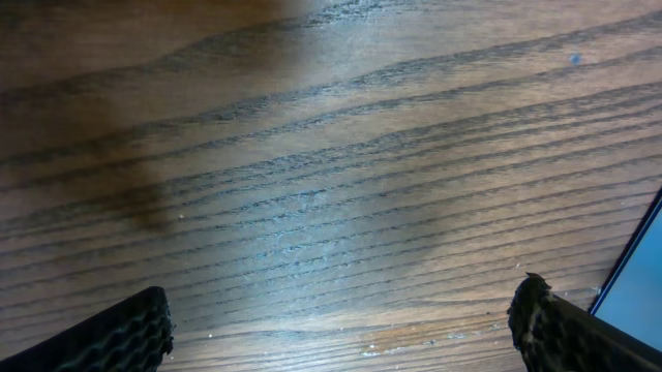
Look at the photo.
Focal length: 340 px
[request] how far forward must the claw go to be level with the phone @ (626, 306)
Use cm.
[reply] 5.8 centimeters
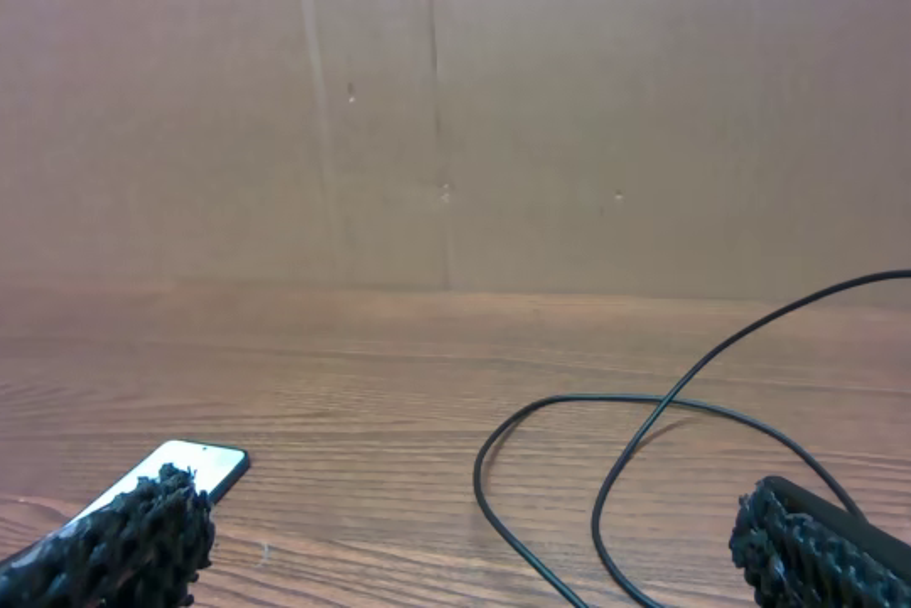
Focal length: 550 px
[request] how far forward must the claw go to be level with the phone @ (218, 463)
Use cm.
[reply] 22.4 centimeters
